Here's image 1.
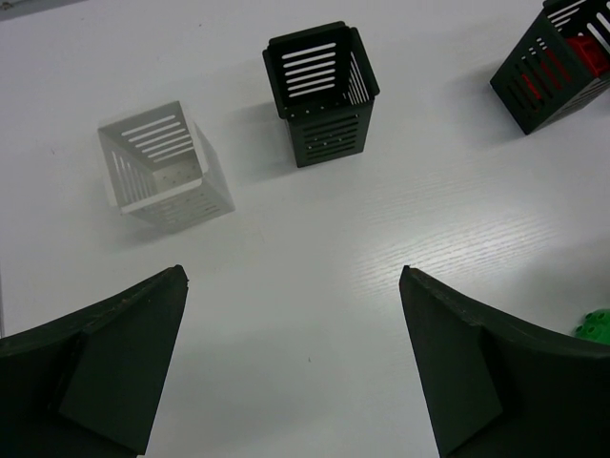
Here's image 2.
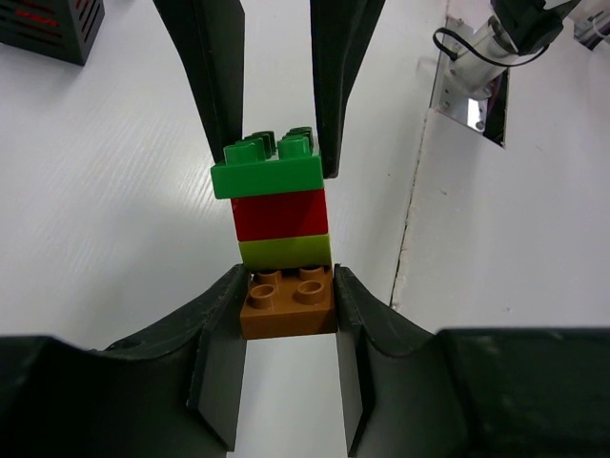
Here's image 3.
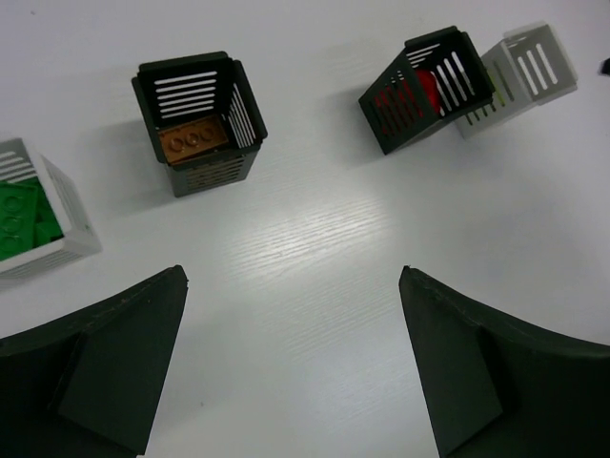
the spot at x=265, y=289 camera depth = 38.3 cm
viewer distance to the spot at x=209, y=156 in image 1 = 35.4 cm
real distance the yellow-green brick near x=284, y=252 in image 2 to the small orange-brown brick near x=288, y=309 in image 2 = 2.0 cm
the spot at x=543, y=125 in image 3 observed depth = 53.2 cm
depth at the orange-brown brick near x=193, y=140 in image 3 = 37.3 cm
